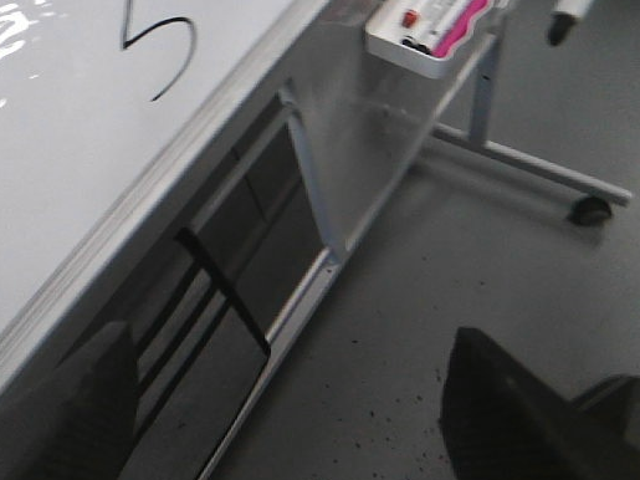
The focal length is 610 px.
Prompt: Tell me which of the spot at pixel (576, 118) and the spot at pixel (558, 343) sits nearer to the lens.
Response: The spot at pixel (558, 343).

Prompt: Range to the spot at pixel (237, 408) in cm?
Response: 65.5 cm.

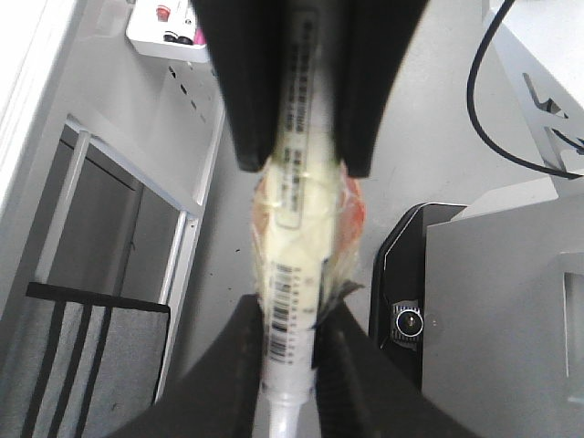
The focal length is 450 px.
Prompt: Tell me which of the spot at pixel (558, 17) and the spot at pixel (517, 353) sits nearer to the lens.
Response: The spot at pixel (558, 17).

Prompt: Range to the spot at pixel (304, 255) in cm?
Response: 9.0 cm.

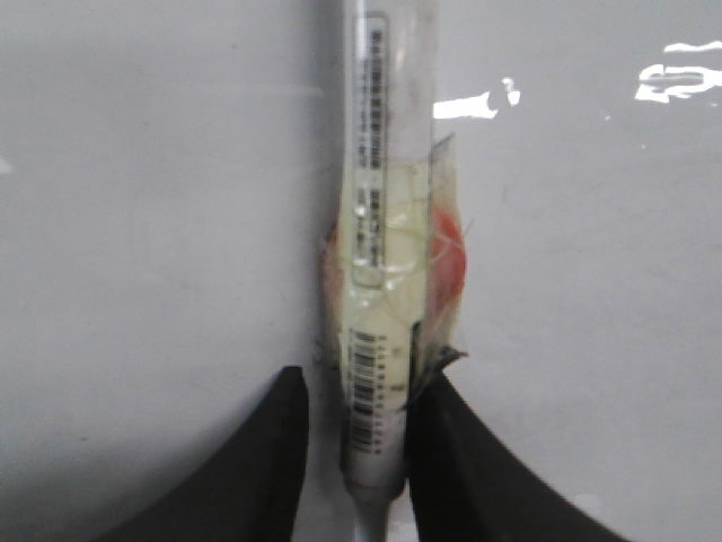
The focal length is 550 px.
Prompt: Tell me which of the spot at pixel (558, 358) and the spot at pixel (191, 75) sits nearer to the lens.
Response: The spot at pixel (191, 75).

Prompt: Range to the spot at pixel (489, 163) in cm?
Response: 12.0 cm.

